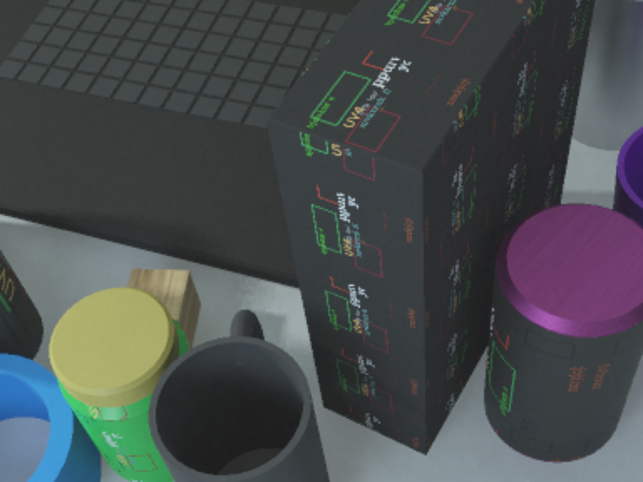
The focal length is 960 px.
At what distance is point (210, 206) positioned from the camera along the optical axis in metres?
0.571

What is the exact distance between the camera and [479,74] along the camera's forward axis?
333 mm

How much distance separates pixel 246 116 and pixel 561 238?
274 mm

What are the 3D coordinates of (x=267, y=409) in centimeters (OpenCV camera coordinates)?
(-2.5, 7.9, 44.3)

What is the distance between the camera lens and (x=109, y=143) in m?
0.612

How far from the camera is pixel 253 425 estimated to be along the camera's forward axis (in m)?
0.458

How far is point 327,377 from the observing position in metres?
0.463

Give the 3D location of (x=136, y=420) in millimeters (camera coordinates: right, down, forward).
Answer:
(-82, 80, 416)

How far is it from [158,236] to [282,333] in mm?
98

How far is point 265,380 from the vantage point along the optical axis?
1.380ft

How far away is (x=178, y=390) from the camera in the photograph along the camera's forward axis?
40.3 centimetres

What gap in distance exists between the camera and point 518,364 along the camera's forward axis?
407 mm
